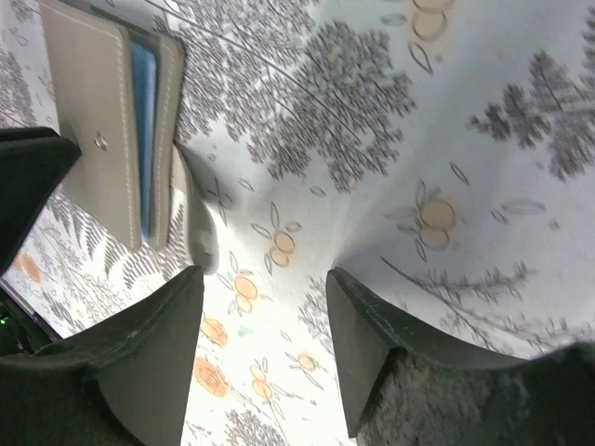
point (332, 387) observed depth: 0.176m
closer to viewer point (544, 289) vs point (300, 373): point (544, 289)
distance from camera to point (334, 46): 0.122m
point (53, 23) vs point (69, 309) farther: point (69, 309)
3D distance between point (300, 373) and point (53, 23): 0.189m
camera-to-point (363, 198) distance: 0.135m
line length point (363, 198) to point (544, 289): 0.057m
